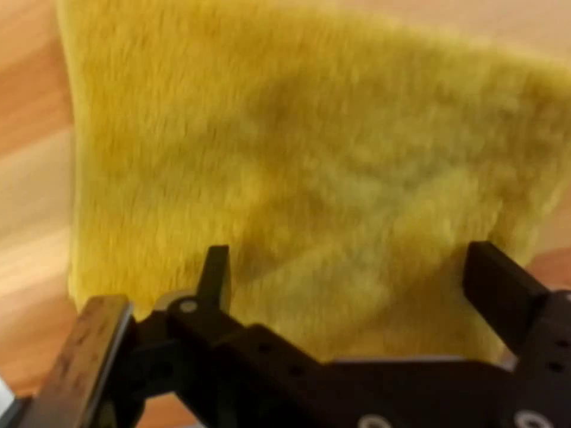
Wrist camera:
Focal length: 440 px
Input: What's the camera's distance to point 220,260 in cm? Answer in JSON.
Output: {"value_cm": 15}
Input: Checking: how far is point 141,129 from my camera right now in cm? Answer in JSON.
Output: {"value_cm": 17}
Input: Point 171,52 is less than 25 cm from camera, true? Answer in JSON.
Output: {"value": true}
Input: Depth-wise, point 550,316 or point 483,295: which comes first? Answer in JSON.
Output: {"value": "point 550,316"}
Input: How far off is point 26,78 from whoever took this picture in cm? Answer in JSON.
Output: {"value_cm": 17}
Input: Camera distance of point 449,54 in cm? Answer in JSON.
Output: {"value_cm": 15}
